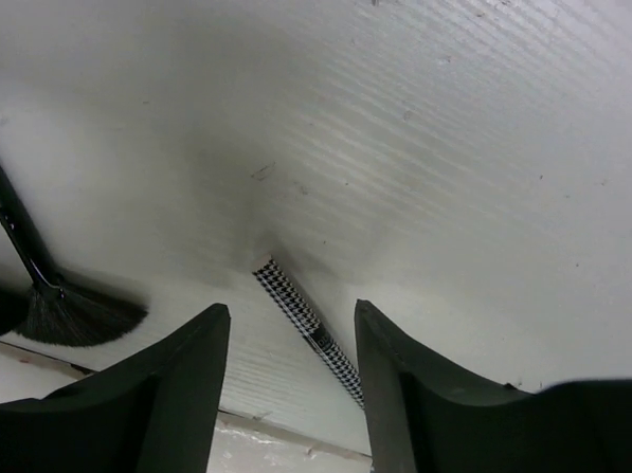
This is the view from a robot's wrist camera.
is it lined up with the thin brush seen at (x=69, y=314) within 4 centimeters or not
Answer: no
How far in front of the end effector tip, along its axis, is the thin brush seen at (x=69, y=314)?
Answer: ~0.007 meters
